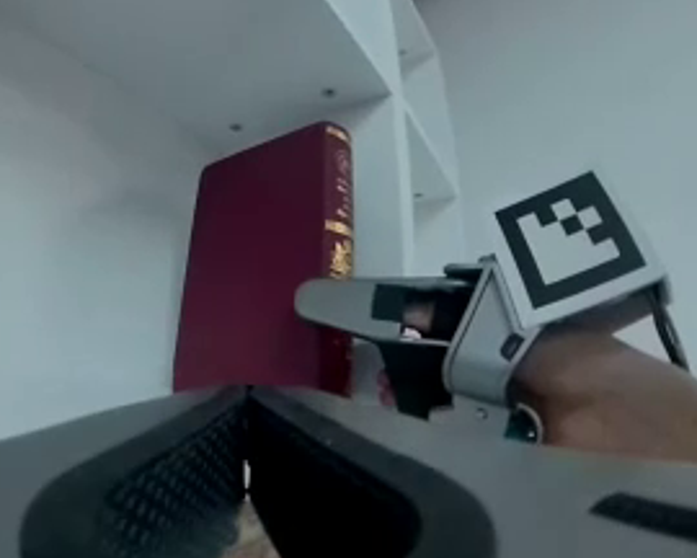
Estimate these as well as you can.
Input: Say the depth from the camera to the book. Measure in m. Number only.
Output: 0.292
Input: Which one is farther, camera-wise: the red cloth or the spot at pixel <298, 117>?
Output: Red cloth not found.
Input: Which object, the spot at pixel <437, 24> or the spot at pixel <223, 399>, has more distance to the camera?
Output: spot at pixel <437, 24>
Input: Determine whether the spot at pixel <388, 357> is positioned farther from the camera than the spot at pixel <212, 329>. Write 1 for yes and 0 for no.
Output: 0
